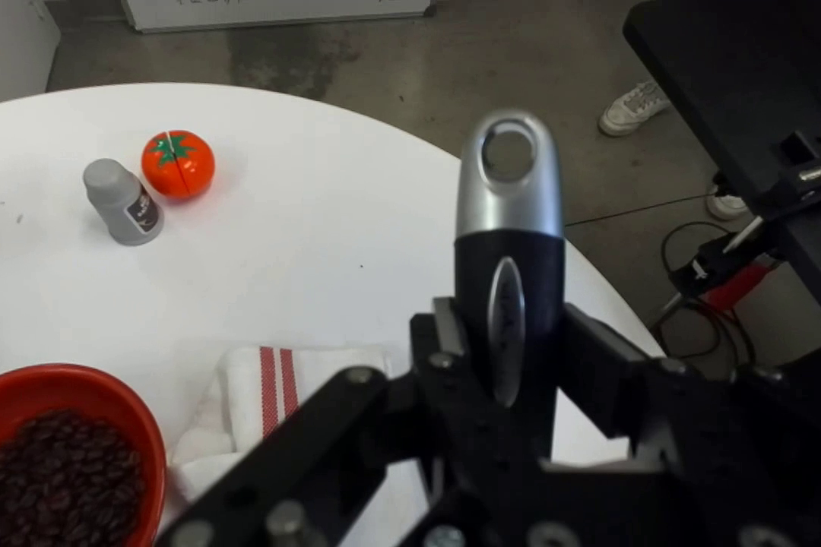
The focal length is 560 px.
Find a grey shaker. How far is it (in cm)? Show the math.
Position in the image: (124, 200)
Edge pixels: (92, 162), (149, 241)
Span in the image = sqrt((149 - 92)**2 + (241 - 162)**2) = 97 px
Actual span ~ 7.7 cm
Distance = focal length * actual span / span in the image = 560 * 7.7 / 97 = 44.5 cm
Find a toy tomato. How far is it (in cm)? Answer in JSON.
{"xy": [178, 164], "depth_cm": 45.9}
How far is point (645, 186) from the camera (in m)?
1.582
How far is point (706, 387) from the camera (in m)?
0.110
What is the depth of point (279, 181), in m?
0.508
